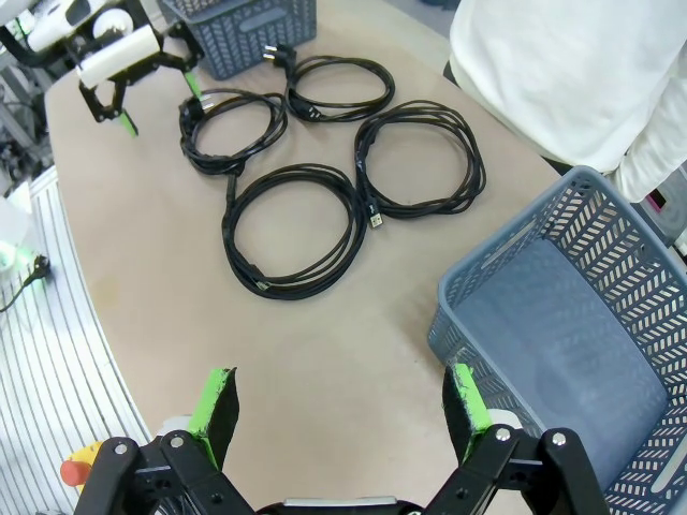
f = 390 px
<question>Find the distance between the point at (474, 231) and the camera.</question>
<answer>43.7 centimeters</answer>
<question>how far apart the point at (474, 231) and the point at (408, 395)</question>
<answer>20.4 centimeters</answer>
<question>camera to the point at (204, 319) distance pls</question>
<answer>40.5 centimeters</answer>
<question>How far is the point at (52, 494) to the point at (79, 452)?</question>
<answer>16.1 centimeters</answer>
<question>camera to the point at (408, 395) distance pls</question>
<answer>36.7 centimeters</answer>
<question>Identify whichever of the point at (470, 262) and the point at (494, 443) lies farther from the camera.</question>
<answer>The point at (470, 262)</answer>
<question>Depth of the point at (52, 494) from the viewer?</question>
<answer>43.4 centimeters</answer>
